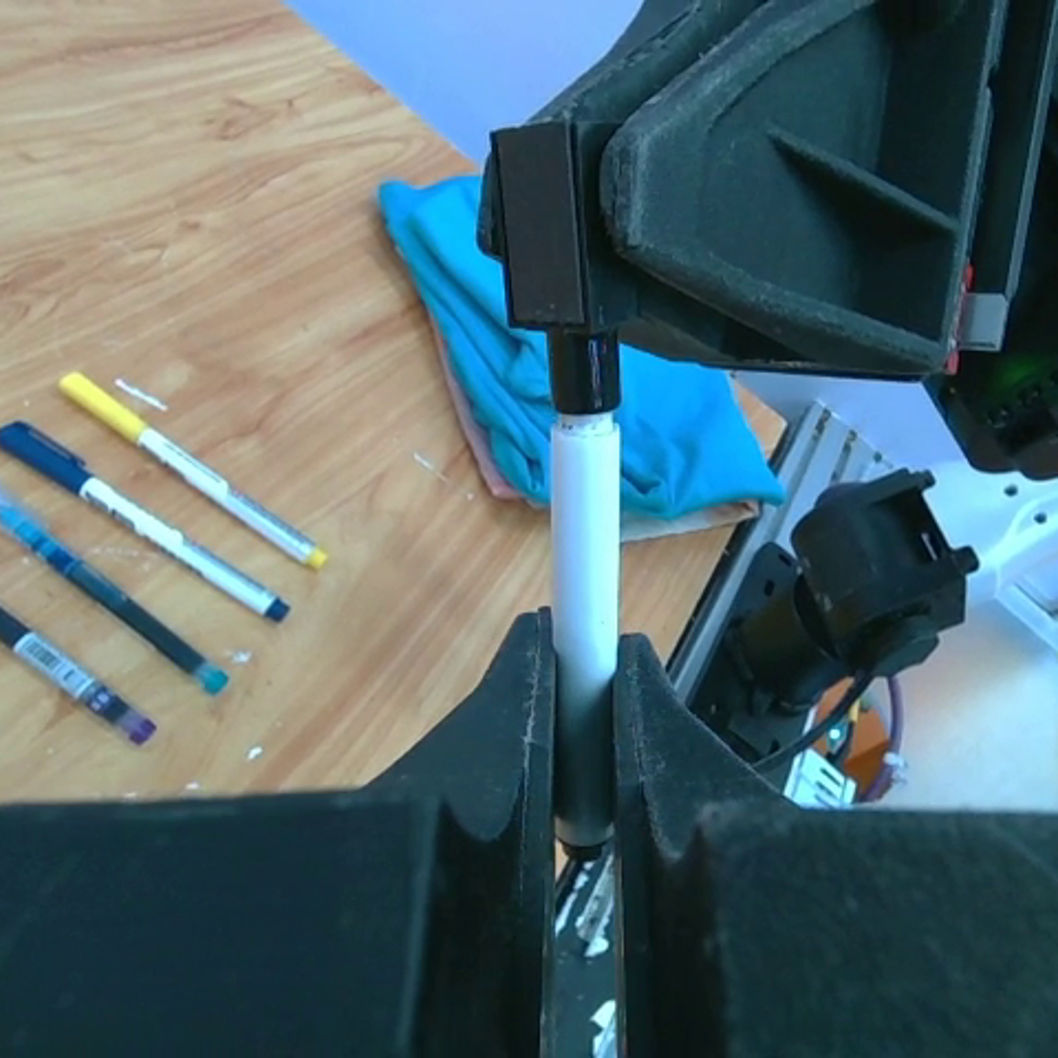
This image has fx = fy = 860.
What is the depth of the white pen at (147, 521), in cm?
35.2
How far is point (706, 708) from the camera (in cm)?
47.7
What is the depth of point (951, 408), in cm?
28.9
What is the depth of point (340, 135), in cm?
61.1
